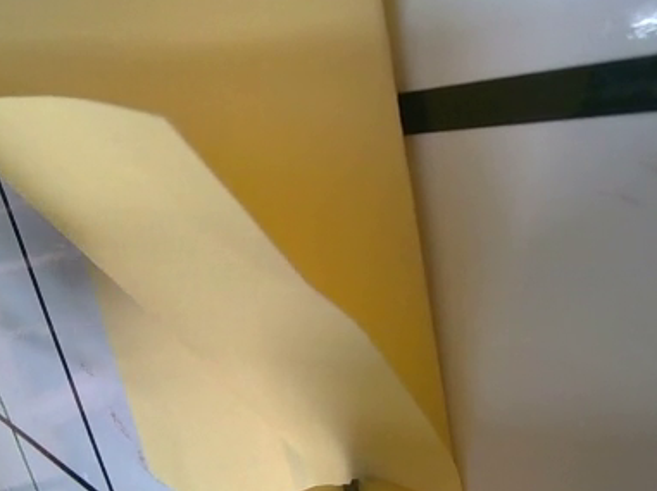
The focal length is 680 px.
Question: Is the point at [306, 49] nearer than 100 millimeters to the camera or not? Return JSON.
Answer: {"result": true}

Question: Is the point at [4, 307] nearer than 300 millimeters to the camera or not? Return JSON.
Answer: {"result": true}

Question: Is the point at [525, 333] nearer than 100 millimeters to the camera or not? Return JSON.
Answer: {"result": true}

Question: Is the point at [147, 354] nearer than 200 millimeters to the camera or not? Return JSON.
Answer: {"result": true}

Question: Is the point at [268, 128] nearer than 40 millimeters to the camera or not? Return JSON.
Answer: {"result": false}

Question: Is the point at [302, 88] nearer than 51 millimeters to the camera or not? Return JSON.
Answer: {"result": false}

